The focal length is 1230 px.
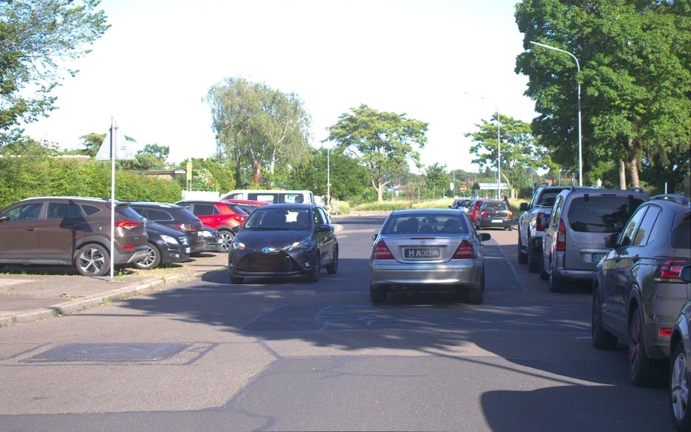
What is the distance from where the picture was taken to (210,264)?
29.9 metres

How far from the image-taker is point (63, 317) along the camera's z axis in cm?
1720

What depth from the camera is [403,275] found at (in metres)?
17.5

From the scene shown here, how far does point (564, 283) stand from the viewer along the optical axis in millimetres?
20599

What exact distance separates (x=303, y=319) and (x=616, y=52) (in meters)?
46.0

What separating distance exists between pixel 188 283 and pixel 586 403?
15521mm

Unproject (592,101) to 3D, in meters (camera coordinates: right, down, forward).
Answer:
(12.27, -5.40, 60.80)

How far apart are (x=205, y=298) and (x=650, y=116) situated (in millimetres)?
45636

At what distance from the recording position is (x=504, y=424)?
8.36m

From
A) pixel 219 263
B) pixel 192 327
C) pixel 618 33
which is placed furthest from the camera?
pixel 618 33

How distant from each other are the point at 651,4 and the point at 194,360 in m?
53.4

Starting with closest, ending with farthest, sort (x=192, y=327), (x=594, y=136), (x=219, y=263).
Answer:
(x=192, y=327), (x=219, y=263), (x=594, y=136)

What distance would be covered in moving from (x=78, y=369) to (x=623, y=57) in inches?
2374

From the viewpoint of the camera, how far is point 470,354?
12116 mm

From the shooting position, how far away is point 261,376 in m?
10.8

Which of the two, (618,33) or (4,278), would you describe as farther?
(618,33)

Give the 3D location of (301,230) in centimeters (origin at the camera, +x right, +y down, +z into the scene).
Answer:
(-81, 36, 2368)

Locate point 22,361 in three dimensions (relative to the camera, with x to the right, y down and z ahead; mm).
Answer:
(-3153, 1461, 12128)

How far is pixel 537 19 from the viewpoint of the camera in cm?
6239

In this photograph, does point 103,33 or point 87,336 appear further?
point 103,33

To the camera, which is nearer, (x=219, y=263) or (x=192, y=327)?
(x=192, y=327)

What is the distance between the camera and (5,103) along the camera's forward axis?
32911 millimetres

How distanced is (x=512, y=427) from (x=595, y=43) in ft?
207
